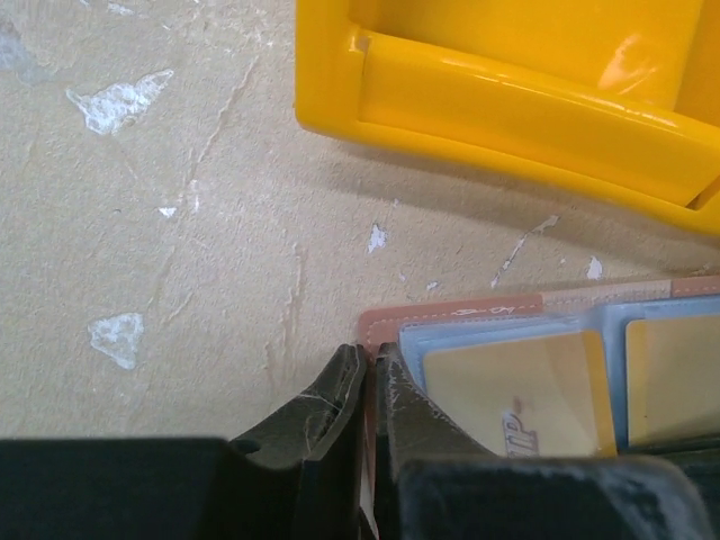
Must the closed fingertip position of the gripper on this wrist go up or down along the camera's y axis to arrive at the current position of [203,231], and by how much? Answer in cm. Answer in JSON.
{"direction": "up", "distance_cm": 3.8}

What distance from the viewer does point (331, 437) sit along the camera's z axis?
77 millimetres

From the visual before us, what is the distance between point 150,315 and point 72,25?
88 mm

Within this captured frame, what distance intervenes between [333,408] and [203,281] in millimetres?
77

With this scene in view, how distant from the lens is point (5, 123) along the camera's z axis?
0.149 metres

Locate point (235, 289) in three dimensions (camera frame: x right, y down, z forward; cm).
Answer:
(-3.8, 0.6, 15.2)

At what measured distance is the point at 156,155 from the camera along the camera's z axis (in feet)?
0.490

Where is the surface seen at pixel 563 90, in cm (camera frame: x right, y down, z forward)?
(4.5, -3.9, 10.3)

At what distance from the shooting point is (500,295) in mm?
152

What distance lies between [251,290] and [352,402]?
0.222 feet

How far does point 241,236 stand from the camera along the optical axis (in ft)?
0.495

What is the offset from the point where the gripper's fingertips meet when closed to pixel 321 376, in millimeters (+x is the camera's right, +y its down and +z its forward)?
(-13, -2, -36)

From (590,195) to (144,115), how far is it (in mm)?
129

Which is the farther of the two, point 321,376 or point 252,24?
point 252,24

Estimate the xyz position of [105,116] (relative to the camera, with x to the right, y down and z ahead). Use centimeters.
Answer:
(-7.5, -4.5, 14.9)

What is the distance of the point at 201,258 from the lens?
0.152 m

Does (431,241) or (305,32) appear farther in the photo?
(431,241)

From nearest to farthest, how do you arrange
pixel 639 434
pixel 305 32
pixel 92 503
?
1. pixel 92 503
2. pixel 305 32
3. pixel 639 434

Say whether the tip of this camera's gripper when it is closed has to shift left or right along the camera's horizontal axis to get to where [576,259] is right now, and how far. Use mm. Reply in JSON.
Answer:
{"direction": "right", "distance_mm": 66}

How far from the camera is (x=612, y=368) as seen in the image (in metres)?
0.147

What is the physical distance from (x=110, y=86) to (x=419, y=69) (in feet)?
0.319

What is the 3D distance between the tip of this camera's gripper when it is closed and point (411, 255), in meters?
0.033

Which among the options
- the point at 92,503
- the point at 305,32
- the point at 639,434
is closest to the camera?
the point at 92,503

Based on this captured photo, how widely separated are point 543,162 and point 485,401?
0.245 feet

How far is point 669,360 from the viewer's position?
0.146 metres

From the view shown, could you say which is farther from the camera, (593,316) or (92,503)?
(593,316)

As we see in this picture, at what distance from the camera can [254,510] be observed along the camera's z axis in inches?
1.62
